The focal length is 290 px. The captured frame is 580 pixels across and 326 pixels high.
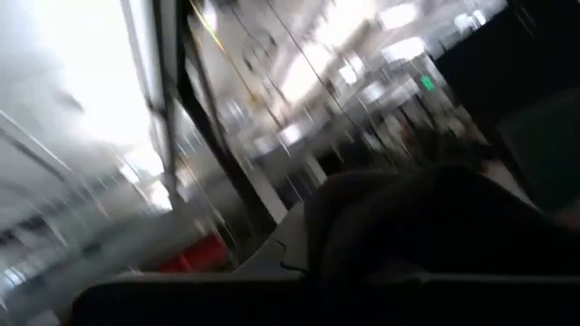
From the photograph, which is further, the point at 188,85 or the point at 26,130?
the point at 26,130

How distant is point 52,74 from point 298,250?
274.2cm

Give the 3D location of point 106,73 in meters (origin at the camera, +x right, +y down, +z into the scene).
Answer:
(-1.477, -0.733, 2.315)

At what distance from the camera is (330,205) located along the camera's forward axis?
0.087 m

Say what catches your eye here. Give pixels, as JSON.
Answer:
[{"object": "cloth itself", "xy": [426, 225]}]

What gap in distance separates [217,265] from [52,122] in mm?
2488

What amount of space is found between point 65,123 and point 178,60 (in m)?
2.603

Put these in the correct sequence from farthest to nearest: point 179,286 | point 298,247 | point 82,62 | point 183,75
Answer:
point 82,62 → point 183,75 → point 298,247 → point 179,286

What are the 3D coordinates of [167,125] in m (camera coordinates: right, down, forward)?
(-0.833, -0.269, 1.952)

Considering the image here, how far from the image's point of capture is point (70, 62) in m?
2.072

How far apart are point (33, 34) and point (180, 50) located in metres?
1.798

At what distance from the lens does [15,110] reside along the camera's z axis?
2.219 m

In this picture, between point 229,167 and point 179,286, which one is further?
point 229,167

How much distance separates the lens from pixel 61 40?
73.90 inches

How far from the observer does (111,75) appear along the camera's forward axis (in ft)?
7.722

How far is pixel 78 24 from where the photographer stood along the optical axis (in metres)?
1.833

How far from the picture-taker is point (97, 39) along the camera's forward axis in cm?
199.2

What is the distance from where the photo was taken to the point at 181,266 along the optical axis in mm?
3868
